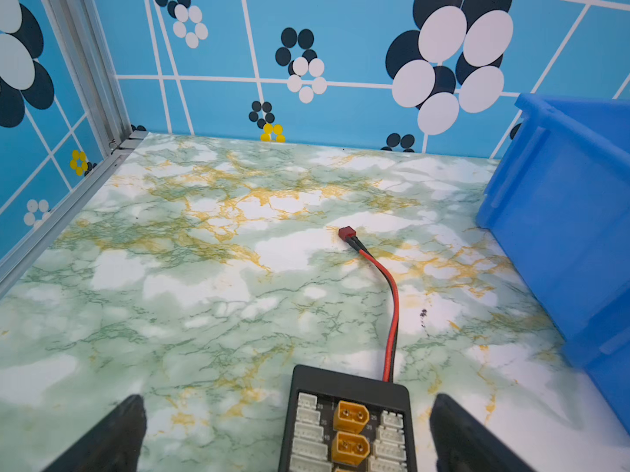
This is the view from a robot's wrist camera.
> side-to-side offset of the blue bin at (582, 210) from fingertips
Give it in centimeters.
21.2 right
> How much more must the gripper move forward for its fingers to be level with the blue bin? Give it in centimeters. Digits only.
12.9
